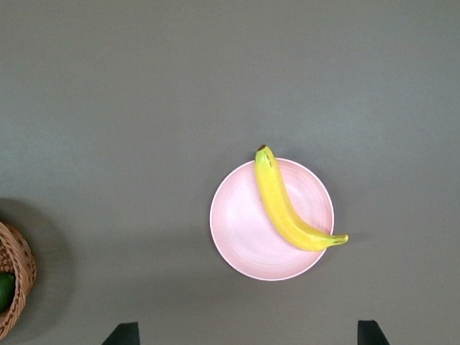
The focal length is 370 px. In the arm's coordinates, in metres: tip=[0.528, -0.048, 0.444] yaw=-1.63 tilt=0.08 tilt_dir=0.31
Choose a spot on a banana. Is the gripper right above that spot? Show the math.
Banana: pixel (286, 208)
Going straight down, the gripper lands at: (271, 220)
Offset right in the picture ≈ 0.024 m
Offset up in the picture ≈ 0.018 m
Picture right, in the arm's axes = (cos(yaw), sin(yaw)) = (cos(-1.63), sin(-1.63)) = (-0.059, -0.998)
Picture up, in the arm's axes = (-sin(yaw), cos(yaw)) = (0.998, -0.059)
Move = offset right · picture right + offset up · picture up = 0.024 · (-0.059, -0.998) + 0.018 · (0.998, -0.059) = (0.017, -0.025) m
Target = tip + move = (0.528, -0.048) + (0.017, -0.025) = (0.545, -0.073) m
Distance to move = √(0.017² + (-0.025)²) = 0.030 m
Lined up (within 0.02 m)? 0.030 ≥ 0.02, so no
